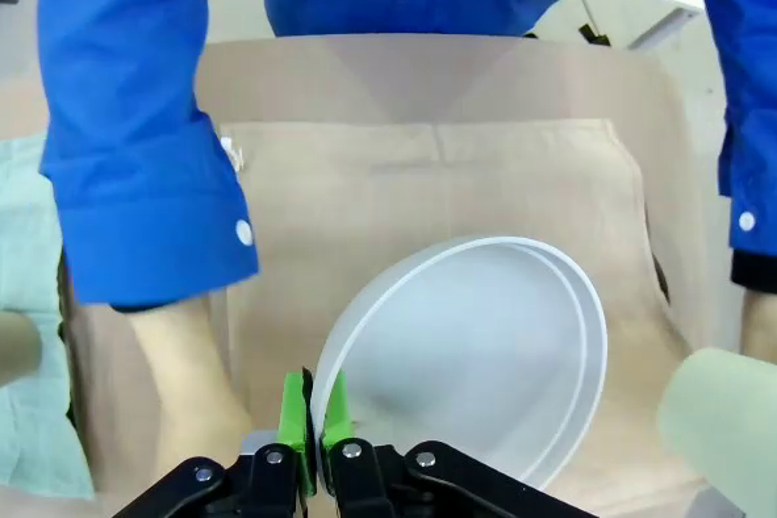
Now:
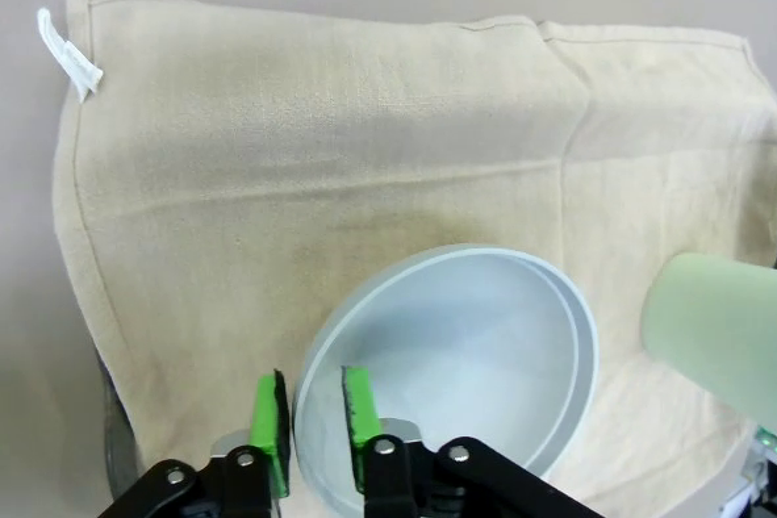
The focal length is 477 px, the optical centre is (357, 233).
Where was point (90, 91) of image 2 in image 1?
[253, 167]
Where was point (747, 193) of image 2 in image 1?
[622, 230]
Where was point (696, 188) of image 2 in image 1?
[571, 226]
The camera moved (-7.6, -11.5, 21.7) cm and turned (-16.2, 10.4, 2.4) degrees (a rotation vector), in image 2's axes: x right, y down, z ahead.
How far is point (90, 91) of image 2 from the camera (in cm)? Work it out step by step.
In image 1: (253, 167)
Lens distortion: too large to triangulate
Depth by eye ≈ 14.7 cm
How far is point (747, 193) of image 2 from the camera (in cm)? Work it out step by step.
In image 1: (622, 230)
Lens distortion: too large to triangulate
Depth by eye ≈ 24.4 cm
